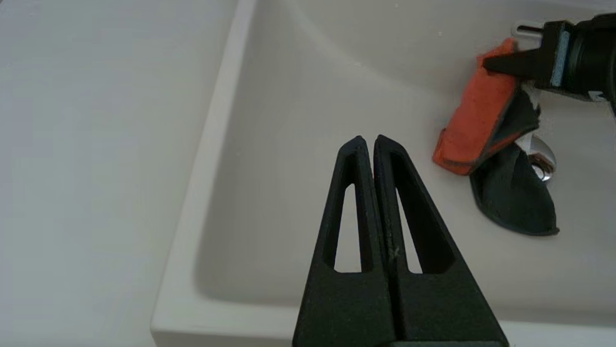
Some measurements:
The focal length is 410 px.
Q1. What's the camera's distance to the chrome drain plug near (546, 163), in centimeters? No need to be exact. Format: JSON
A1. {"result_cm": 42}

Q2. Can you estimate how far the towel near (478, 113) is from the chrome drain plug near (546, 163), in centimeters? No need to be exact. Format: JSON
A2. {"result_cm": 11}

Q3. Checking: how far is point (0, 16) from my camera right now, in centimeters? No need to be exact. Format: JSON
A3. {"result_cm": 41}

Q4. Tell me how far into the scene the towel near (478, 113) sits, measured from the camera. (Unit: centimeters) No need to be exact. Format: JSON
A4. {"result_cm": 38}

